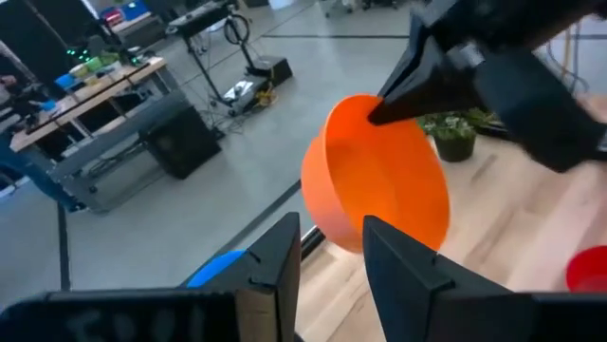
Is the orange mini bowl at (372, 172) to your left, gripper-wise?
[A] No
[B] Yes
A
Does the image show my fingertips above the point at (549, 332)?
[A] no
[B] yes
B
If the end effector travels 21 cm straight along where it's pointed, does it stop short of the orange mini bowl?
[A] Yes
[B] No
B
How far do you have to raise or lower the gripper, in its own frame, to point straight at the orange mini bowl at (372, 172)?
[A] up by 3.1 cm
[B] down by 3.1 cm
B
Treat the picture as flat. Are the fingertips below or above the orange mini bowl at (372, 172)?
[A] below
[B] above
A
